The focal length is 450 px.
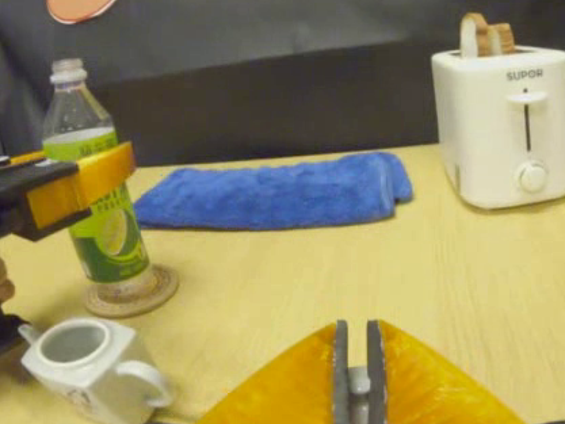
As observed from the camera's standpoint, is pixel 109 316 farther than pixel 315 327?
Yes

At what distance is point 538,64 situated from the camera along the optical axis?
0.306 metres

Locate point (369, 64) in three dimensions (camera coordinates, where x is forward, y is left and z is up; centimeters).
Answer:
(57.6, -12.1, 23.7)

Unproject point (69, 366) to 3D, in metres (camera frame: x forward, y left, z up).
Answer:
(0.187, 0.109, -0.092)

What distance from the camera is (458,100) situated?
36.4cm

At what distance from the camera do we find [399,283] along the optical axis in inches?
12.67

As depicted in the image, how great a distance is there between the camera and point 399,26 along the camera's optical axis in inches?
20.95

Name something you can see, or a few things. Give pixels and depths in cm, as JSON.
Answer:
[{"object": "teapot", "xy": [94, 366], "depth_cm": 18.9}, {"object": "coaster", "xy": [132, 295], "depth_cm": 35.3}]

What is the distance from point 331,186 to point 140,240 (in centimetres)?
23.5

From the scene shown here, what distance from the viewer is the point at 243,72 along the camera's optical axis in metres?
0.659

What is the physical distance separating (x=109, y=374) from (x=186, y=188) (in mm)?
415

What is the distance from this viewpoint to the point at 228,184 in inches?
22.50

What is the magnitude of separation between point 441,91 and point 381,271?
0.266 meters

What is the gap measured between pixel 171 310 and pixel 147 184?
0.405 m

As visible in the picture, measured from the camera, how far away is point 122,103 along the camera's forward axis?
2.571ft

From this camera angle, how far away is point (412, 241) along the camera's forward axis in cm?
37.7

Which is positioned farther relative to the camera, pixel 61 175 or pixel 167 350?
pixel 167 350

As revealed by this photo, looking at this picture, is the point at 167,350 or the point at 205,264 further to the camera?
the point at 205,264
